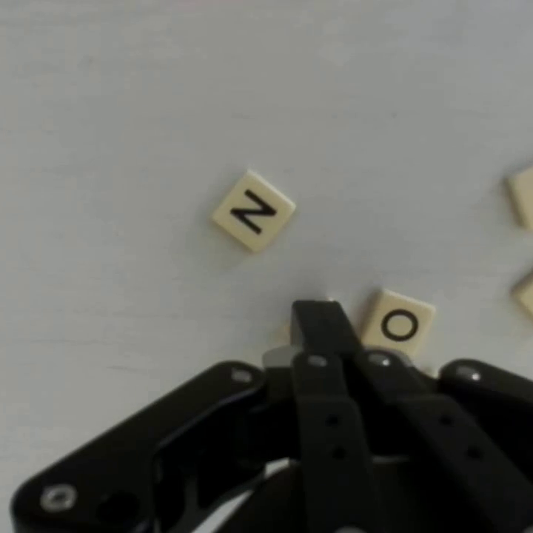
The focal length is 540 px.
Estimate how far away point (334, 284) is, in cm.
17.1
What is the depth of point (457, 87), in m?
0.154
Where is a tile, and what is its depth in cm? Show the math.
Location: (253, 212)
Opposite edges: (229, 193), (279, 231)
Apparent span = √((279 − 229)² + (231 − 193)²) = 63 px
Real span ≈ 1.9 cm
Depth = focal length × real span ÷ apparent span = 540 × 1.9 ÷ 63 = 16.3 cm
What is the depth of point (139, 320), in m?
0.176
